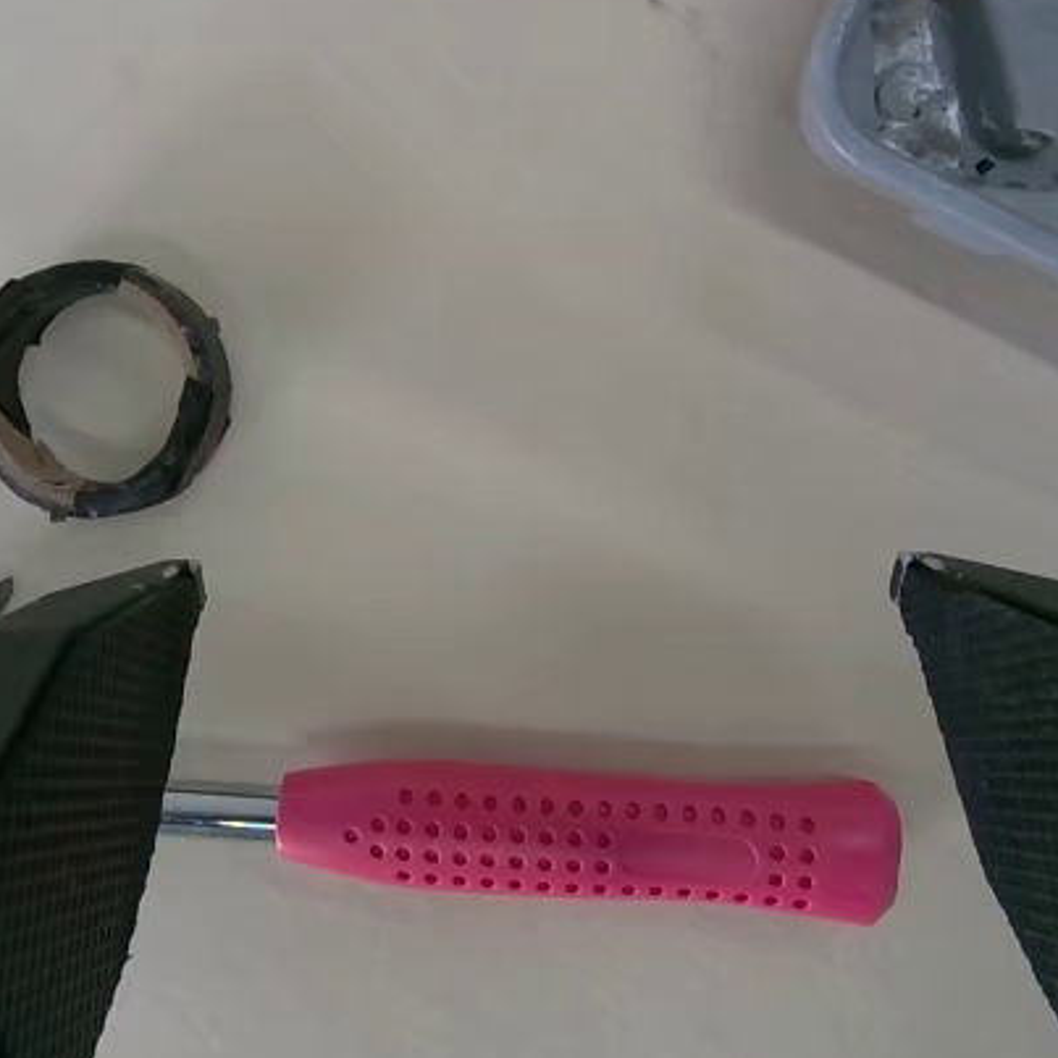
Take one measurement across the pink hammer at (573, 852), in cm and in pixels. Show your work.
Real size ≈ 2.2 cm
Opposite edges: (570, 898), (580, 773)
Apparent size = √((580 − 570)² + (898 − 773)²) = 125 px
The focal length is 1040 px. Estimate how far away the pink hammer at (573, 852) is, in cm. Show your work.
Distance from the camera = focal length × real size ÷ apparent size = 1040 × 2.2 ÷ 125 = 18.3 cm
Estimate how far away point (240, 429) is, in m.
0.18
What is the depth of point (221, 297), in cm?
18.2
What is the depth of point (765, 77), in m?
0.17
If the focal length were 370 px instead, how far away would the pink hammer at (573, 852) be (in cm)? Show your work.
Distance from the camera = focal length × real size ÷ apparent size = 370 × 2.2 ÷ 125 = 6.5 cm
